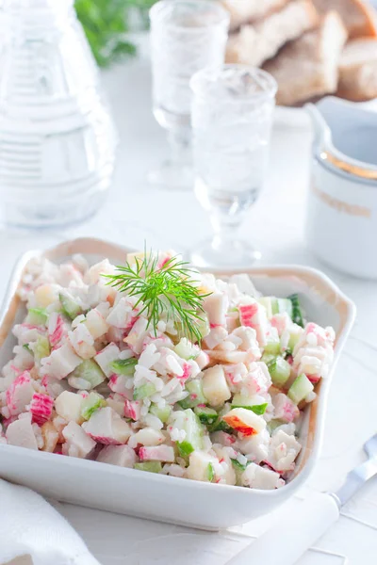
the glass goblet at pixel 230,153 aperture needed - 3.9 cm
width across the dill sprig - 4.2 cm
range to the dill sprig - 52.9 cm
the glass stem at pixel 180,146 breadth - 1.3 cm
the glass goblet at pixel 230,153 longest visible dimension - 10.6 cm
